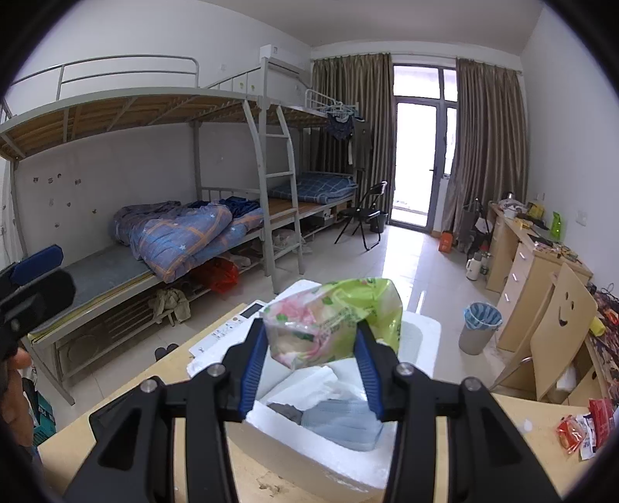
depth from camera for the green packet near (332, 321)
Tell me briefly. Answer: Maybe 0.11 m.
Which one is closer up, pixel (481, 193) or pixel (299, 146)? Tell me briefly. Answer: Going with pixel (481, 193).
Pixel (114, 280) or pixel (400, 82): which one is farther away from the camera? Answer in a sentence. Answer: It would be pixel (400, 82).
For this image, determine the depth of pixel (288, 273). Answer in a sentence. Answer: Pixel (288, 273) sits about 2.12 m away.
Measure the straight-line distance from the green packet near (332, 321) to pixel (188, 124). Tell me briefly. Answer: 2.59 m or so.
